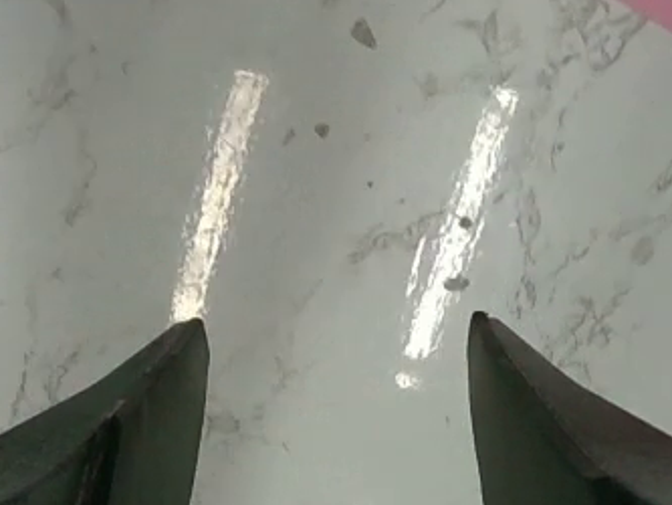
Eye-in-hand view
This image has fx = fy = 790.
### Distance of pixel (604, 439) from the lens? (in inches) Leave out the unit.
3.4

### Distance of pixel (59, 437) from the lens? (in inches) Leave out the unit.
3.5

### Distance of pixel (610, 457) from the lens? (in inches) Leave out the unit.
3.2

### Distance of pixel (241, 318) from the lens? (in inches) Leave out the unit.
10.8

